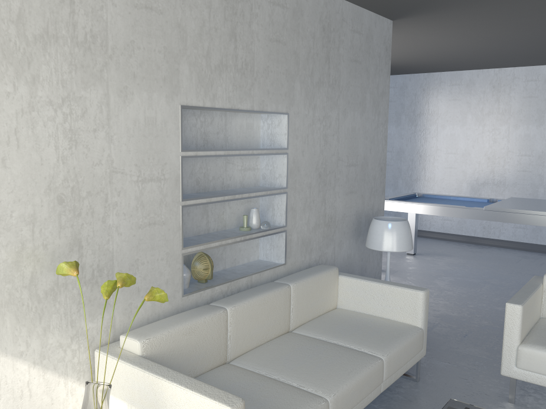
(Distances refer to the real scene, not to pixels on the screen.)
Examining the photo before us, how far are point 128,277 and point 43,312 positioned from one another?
1.33ft

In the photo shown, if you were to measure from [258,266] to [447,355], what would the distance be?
5.02 feet

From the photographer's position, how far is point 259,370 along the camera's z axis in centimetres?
260

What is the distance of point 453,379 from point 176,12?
8.98 ft

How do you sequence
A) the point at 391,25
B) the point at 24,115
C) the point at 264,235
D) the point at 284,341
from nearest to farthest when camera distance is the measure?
the point at 24,115
the point at 284,341
the point at 264,235
the point at 391,25

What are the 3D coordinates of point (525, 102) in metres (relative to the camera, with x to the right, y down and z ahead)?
(3.40, -1.37, 7.15)

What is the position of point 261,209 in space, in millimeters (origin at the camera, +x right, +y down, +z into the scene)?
(-76, 34, 3520)

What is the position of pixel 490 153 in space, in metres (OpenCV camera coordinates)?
(3.07, -0.72, 7.47)

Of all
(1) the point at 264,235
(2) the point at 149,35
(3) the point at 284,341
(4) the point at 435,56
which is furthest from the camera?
(4) the point at 435,56

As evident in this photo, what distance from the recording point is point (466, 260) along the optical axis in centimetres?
668

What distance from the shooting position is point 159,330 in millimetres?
2322

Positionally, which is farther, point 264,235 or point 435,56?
point 435,56

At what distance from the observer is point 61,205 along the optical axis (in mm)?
2114

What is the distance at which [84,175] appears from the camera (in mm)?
2189

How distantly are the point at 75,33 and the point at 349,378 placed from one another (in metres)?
1.97

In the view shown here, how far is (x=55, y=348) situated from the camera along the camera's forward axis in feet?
7.05

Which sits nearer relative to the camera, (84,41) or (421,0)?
(84,41)

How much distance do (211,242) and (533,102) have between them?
5911 millimetres

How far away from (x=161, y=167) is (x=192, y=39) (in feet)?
2.20

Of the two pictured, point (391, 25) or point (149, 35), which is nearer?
point (149, 35)

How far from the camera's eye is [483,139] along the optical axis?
7.51m

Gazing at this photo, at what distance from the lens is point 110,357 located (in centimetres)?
220

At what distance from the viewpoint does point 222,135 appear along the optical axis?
10.4 feet
